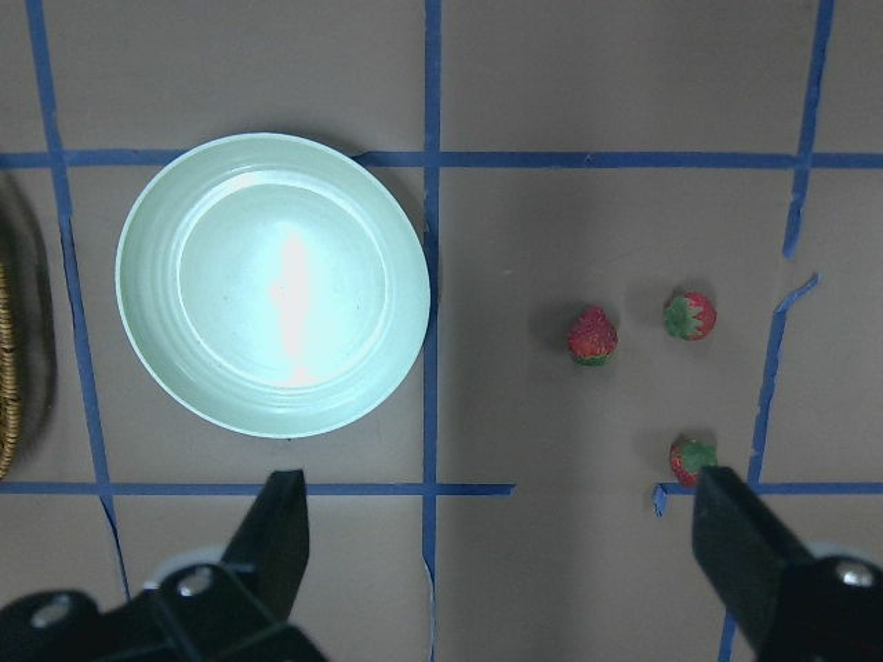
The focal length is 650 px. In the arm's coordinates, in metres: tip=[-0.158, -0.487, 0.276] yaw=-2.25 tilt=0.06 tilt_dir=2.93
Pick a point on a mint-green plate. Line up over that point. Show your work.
Mint-green plate: pixel (273, 282)
Where the gripper would land: (466, 276)
Error right in the picture ≈ -0.128 m
Error up in the picture ≈ 0.001 m
Picture right, in the arm's axes = (cos(yaw), sin(yaw)) = (cos(-2.25), sin(-2.25)) = (-0.628, -0.778)
Picture up, in the arm's axes = (-sin(yaw), cos(yaw)) = (0.778, -0.628)
Move = error right × picture right + error up × picture up = -0.128 × (-0.628, -0.778) + 0.001 × (0.778, -0.628) = (0.081, 0.099) m
Target = tip + move = (-0.158, -0.487) + (0.081, 0.099) = (-0.077, -0.388) m
Distance to move = √(0.081² + 0.099²) = 0.128 m
Already lined up (within 0.02 m)? 0.128 ≥ 0.02, so no
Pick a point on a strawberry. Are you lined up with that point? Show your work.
Strawberry: pixel (593, 338)
Where the gripper would land: (466, 276)
Error right in the picture ≈ 0.081 m
Error up in the picture ≈ -0.038 m
Picture right, in the arm's axes = (cos(yaw), sin(yaw)) = (cos(-2.25), sin(-2.25)) = (-0.628, -0.778)
Picture up, in the arm's axes = (-sin(yaw), cos(yaw)) = (0.778, -0.628)
Move = error right × picture right + error up × picture up = 0.081 × (-0.628, -0.778) + (-0.038) × (0.778, -0.628) = (-0.080, -0.039) m
Target = tip + move = (-0.158, -0.487) + (-0.080, -0.039) = (-0.238, -0.526) m
Distance to move = √((-0.080)² + (-0.039)²) = 0.089 m
Lined up (within 0.02 m)? 0.089 ≥ 0.02, so no
